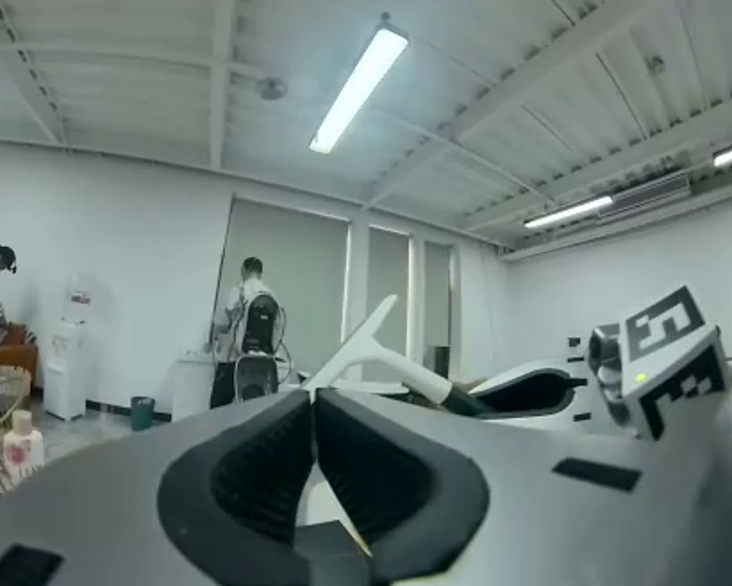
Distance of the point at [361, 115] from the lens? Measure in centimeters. 196.5 cm.
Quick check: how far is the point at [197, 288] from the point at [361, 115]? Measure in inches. 90.7 in.
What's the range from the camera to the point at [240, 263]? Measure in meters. 2.708 m.
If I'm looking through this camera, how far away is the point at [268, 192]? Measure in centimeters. 287.1 cm.
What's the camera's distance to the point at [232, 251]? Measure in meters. 2.670 m.
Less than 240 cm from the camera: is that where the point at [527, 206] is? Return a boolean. False
